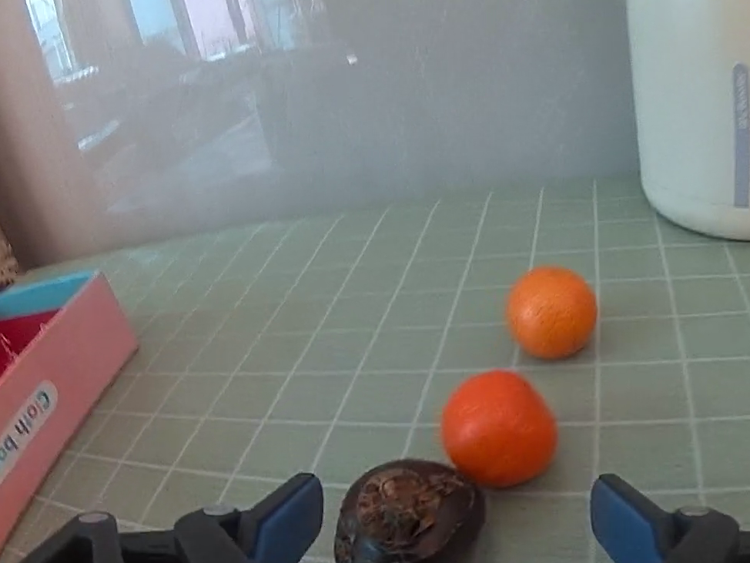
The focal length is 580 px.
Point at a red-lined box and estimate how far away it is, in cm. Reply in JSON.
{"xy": [4, 434], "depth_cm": 21.9}
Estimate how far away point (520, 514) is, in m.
0.188
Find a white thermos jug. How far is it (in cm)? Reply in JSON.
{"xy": [735, 34], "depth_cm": 22.9}
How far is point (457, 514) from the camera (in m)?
0.168
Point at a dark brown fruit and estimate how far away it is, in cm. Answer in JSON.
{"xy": [408, 536], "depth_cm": 15.9}
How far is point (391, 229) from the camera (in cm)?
38.6
